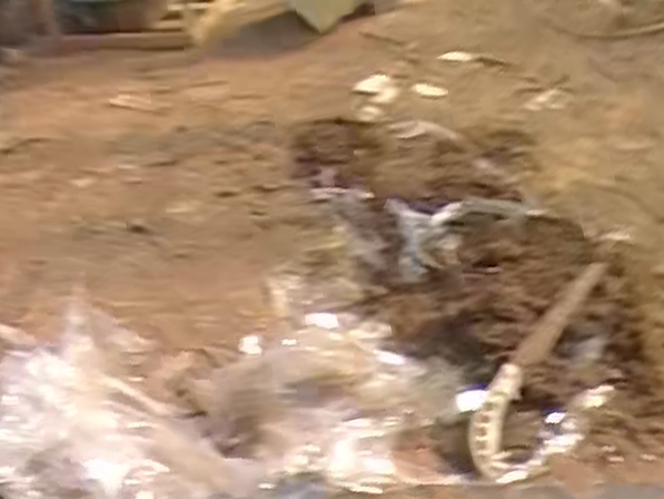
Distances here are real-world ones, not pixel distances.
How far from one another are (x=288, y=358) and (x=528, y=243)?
53.5 cm

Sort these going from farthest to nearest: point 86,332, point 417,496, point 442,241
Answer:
1. point 442,241
2. point 86,332
3. point 417,496

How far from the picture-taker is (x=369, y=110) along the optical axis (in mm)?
2256

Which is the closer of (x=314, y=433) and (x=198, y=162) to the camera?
(x=314, y=433)

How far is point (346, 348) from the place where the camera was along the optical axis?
1.233m

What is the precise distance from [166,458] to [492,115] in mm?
1386

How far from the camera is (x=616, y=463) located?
110.4cm

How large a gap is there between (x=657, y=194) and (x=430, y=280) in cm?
60.8

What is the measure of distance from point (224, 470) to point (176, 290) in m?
0.509

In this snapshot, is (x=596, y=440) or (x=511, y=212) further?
(x=511, y=212)

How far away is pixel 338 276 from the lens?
1525mm

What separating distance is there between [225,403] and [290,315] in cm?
25.8

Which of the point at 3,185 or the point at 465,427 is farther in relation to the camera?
the point at 3,185

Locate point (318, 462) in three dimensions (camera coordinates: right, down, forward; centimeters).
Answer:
(-1.6, 25.8, 105.9)

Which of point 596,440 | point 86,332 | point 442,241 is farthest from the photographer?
point 442,241

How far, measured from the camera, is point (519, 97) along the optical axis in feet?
7.379

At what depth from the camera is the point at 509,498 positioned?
3.366 feet

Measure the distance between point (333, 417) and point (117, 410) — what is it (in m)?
0.278

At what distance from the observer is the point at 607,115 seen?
2255 mm

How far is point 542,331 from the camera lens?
1234 mm

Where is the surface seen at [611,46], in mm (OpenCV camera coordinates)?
(853, -618, 2701)

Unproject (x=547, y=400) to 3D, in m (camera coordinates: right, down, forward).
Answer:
(0.298, 0.208, 1.196)

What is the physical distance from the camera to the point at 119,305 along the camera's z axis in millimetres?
1528
